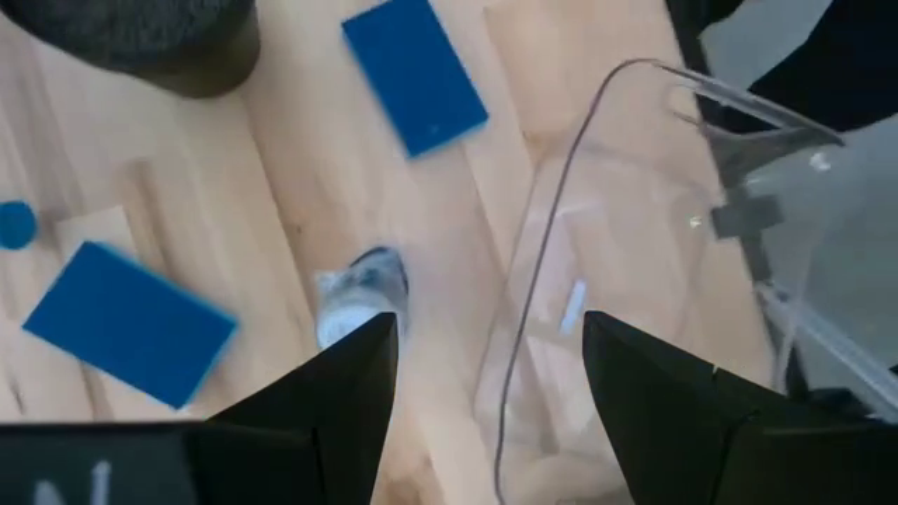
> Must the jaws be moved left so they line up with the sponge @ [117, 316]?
yes
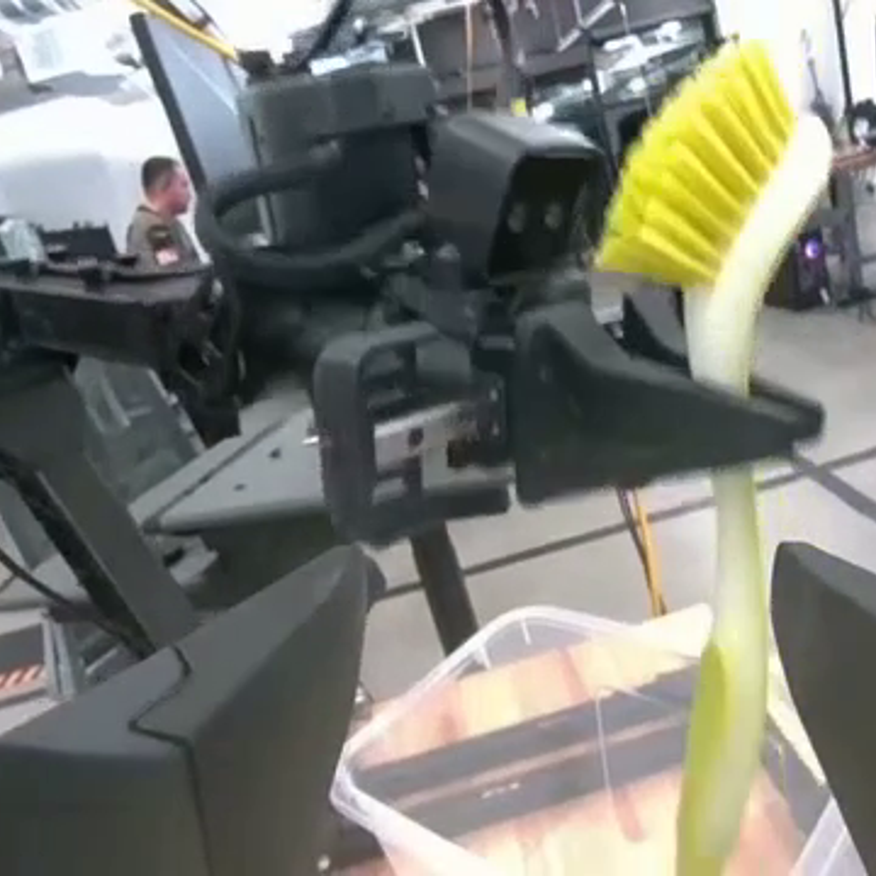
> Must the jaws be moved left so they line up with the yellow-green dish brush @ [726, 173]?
no
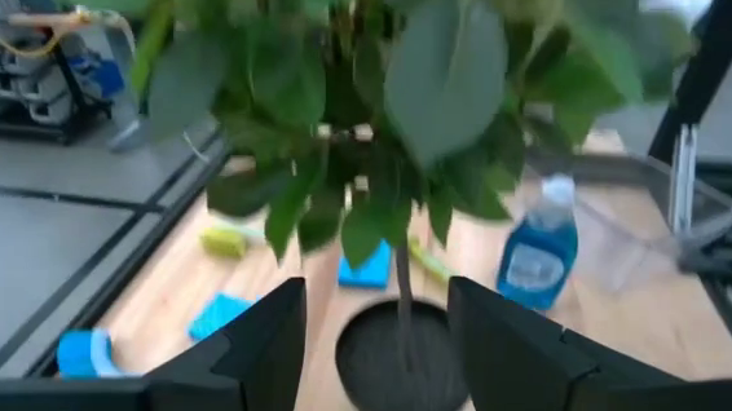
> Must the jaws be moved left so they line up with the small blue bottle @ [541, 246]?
no
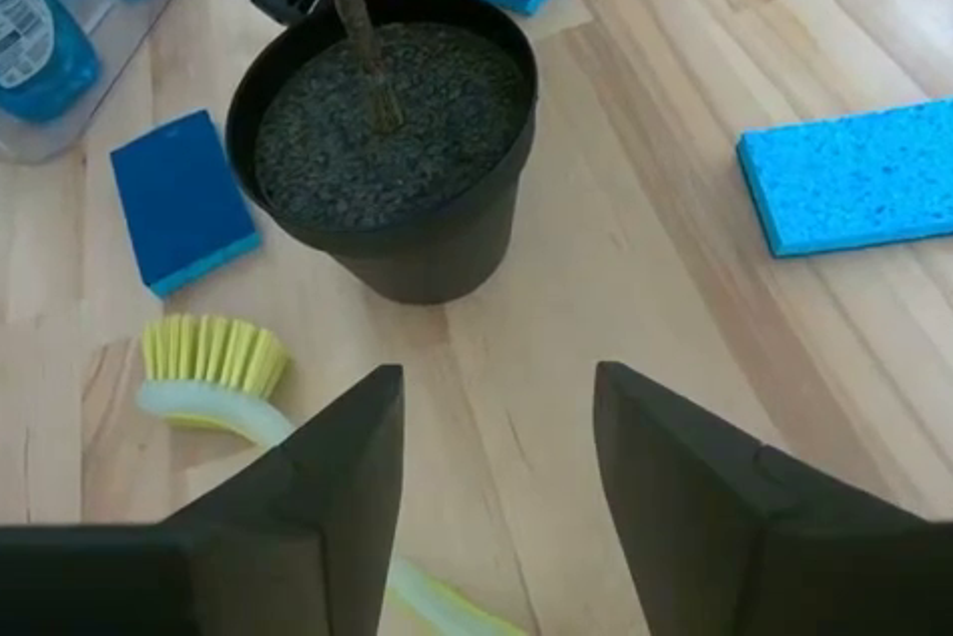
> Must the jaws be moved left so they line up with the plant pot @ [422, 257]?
yes
